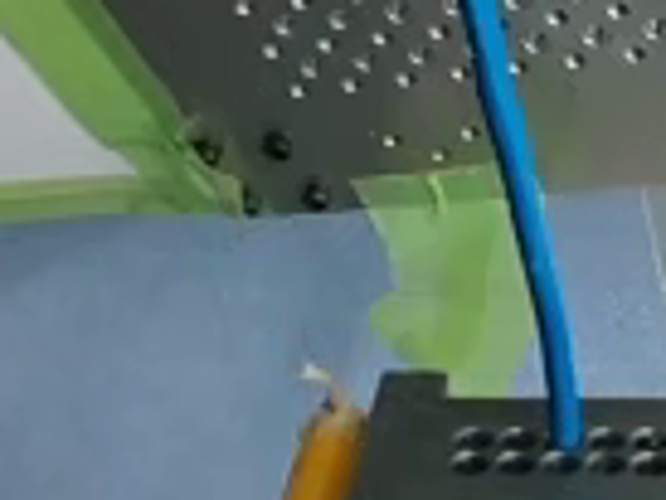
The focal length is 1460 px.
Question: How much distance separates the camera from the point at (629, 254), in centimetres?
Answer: ~68.9 cm.

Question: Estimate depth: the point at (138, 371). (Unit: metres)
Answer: ~0.769 m.

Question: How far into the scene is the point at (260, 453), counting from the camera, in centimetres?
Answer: ~78.2 cm.

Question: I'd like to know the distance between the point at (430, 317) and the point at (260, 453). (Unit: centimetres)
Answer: ~25.3 cm.

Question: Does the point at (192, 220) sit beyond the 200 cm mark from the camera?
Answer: No.

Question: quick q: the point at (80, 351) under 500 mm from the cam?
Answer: No.

